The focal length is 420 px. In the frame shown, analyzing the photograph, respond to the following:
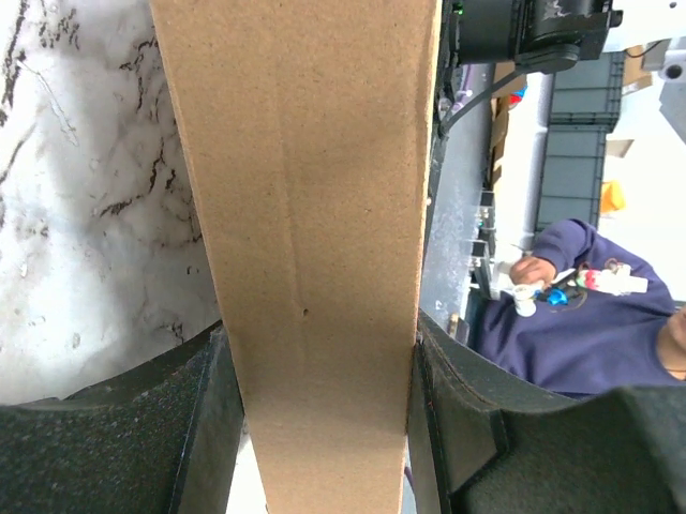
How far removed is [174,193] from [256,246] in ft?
0.18

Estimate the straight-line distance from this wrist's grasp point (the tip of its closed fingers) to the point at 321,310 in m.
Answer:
0.04

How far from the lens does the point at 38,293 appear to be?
10.0 cm

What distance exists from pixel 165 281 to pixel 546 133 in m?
2.66

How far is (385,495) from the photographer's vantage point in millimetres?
148

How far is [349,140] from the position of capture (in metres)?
0.08

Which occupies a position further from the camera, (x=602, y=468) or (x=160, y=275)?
(x=160, y=275)

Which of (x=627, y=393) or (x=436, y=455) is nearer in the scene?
(x=627, y=393)

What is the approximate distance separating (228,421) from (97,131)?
0.273 ft

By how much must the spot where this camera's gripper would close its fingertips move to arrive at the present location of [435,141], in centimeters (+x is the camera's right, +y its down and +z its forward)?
(10.0, -14.5, 29.0)

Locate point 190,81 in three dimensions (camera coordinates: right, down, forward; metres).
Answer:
(-0.029, -0.033, 0.077)

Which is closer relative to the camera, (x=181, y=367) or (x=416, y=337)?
(x=181, y=367)

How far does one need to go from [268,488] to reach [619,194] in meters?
2.69

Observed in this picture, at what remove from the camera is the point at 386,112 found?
0.08 meters

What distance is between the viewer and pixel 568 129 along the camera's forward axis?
7.700 feet

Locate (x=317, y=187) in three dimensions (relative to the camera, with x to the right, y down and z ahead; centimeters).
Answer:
(-0.6, -1.6, 8.8)

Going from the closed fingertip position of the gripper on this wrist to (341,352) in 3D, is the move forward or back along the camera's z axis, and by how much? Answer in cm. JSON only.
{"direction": "back", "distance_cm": 3.8}

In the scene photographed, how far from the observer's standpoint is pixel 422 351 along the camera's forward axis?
104 mm

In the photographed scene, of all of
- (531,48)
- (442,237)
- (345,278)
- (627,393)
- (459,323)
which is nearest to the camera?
(627,393)

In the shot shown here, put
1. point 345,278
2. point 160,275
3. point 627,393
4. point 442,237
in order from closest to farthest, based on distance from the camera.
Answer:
1. point 627,393
2. point 345,278
3. point 160,275
4. point 442,237

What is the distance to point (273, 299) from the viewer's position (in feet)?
0.34

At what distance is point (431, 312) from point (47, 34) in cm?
50.3

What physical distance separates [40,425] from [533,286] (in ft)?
3.54

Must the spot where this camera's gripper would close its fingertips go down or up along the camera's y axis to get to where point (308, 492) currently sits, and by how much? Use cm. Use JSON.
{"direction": "down", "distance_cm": 6.3}

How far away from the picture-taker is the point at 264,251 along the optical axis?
3.80 inches

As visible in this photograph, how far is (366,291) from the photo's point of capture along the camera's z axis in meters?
0.10

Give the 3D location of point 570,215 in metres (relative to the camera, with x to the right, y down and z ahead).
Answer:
(1.204, -0.252, 2.246)
